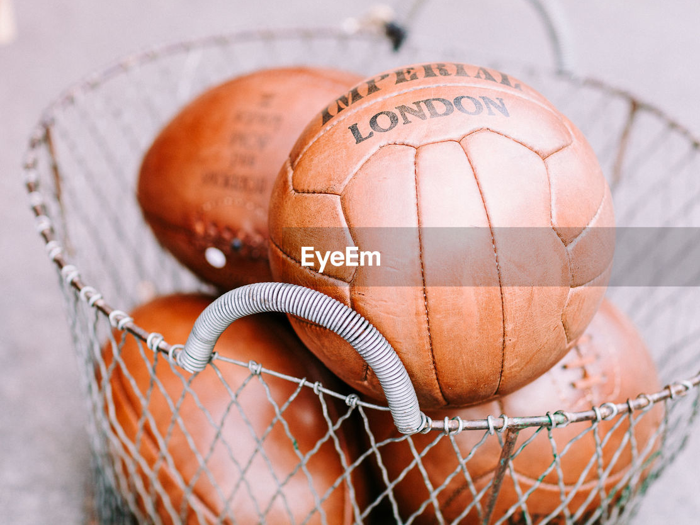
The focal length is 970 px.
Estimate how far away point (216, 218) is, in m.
0.747
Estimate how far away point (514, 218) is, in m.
0.581
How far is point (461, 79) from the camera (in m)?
0.629
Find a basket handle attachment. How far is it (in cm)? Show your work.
Pixel: (319, 316)
Edge pixels: (210, 304), (413, 386)
Span in the image = √((413 - 210)² + (386 - 304)²) = 219 px
Actual span ≈ 12.3 cm
Depth = focal length · actual span / span in the image = 970 · 12.3 / 219 = 54.5 cm
